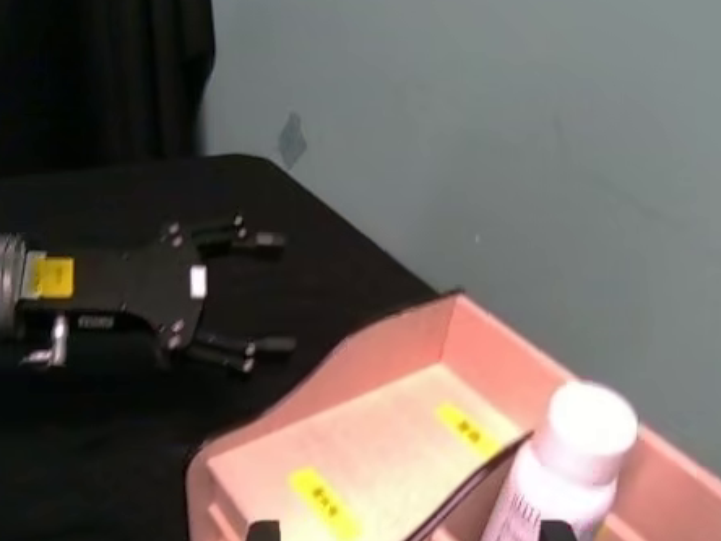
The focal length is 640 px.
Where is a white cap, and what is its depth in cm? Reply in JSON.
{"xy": [585, 441], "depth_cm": 23.7}
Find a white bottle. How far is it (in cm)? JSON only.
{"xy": [564, 475], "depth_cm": 24.7}
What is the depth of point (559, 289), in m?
0.549
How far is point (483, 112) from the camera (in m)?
0.562
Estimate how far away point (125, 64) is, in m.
0.888
